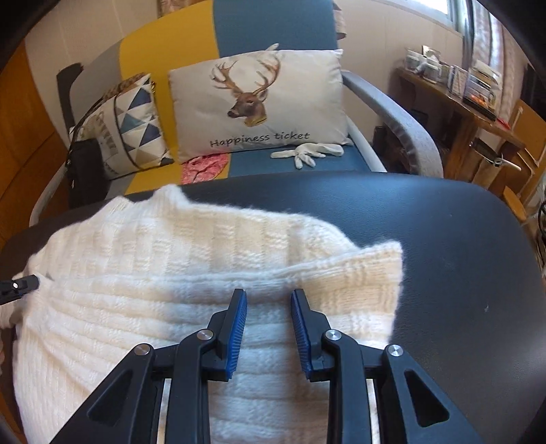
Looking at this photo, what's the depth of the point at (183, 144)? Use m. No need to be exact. 0.55 m or so.
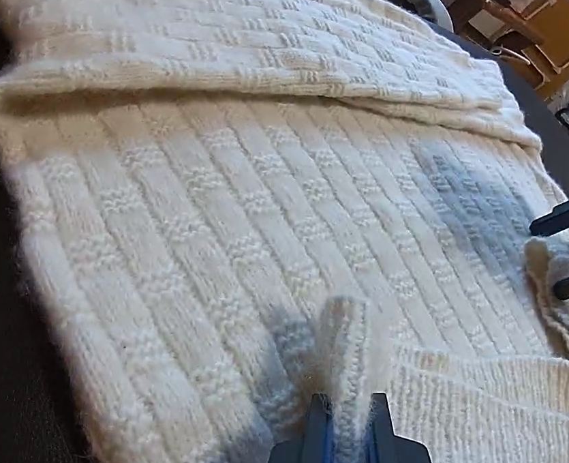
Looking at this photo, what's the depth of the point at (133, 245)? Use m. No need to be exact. 0.13 m or so.
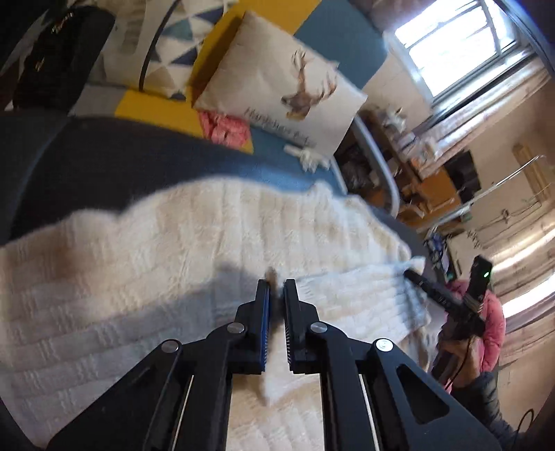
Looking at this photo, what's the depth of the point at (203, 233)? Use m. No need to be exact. 0.13 m or so.
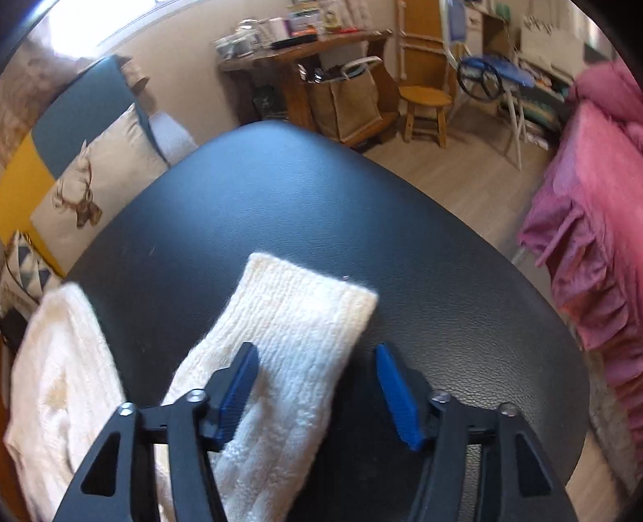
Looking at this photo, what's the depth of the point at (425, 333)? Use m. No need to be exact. 0.11 m or so.
